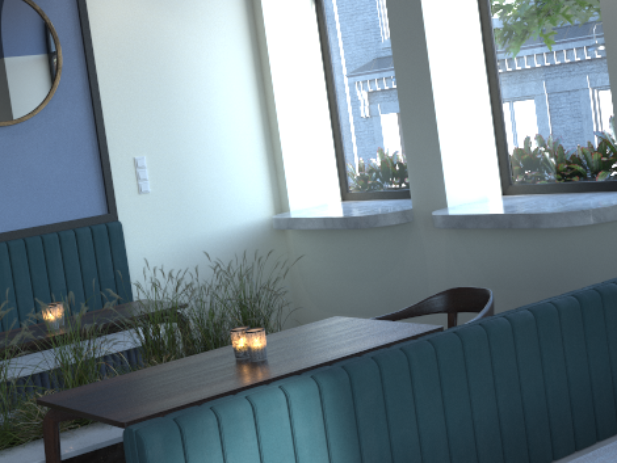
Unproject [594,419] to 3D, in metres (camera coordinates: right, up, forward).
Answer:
(0.95, -0.62, 3.87)

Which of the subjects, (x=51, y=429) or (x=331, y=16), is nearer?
(x=51, y=429)

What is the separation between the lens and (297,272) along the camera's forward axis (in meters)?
8.31

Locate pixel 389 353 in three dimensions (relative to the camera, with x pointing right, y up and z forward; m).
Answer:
(0.23, -0.35, 3.38)

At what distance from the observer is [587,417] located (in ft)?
12.6

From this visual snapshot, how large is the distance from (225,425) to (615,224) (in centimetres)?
352

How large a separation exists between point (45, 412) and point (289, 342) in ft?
3.44

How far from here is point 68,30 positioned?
7.36m

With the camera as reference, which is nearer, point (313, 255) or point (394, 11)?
point (394, 11)

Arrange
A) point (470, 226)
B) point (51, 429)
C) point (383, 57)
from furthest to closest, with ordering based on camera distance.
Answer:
point (383, 57)
point (470, 226)
point (51, 429)

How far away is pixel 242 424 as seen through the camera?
3041 mm

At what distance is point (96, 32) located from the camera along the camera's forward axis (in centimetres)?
747

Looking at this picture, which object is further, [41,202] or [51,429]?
[41,202]

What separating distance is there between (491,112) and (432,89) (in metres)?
0.51

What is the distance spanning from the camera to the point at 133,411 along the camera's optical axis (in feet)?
12.9

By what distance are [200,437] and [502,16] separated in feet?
15.3

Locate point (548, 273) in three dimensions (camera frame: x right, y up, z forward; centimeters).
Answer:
(132, -23, 642)

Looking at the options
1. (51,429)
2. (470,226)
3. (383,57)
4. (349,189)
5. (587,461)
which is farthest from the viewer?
(349,189)

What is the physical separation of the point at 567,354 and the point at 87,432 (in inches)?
84.1

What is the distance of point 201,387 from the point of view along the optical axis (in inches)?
164

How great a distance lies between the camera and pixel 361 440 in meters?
3.28

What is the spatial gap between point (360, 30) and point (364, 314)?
1976 mm

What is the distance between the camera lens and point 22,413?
4891 millimetres
